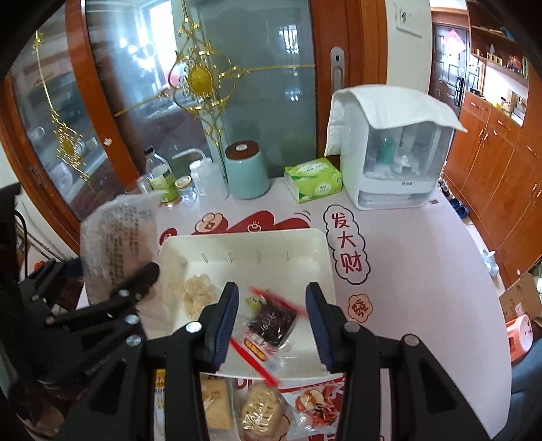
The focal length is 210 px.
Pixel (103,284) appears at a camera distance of 12.2 cm.
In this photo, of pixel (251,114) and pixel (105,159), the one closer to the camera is pixel (251,114).
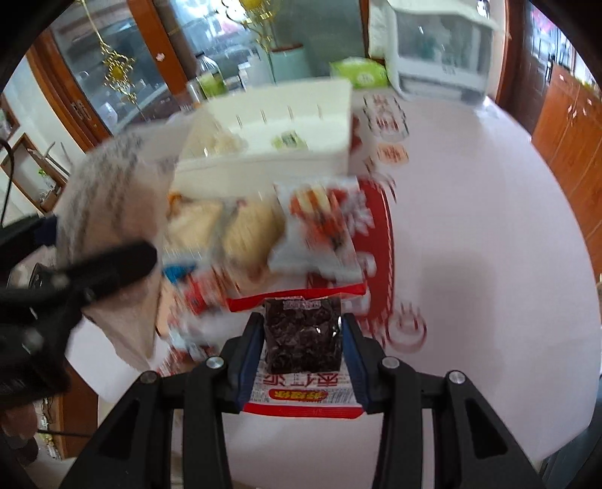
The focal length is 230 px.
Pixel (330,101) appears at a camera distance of 35.7 cm.
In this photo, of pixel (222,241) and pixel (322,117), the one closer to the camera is pixel (222,241).
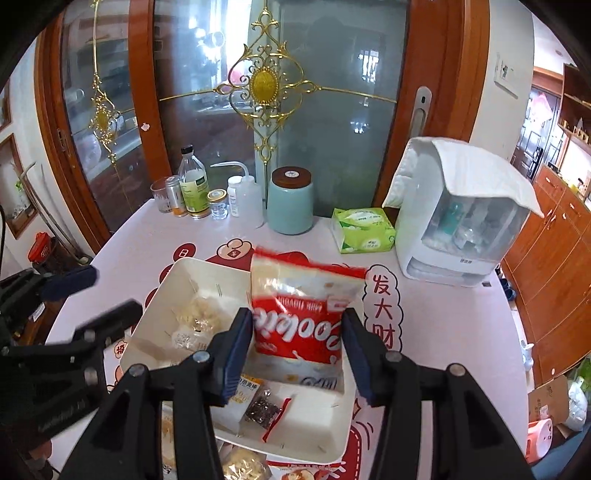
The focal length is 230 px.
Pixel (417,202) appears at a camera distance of 37.9 cm.
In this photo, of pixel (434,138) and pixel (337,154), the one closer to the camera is pixel (434,138).
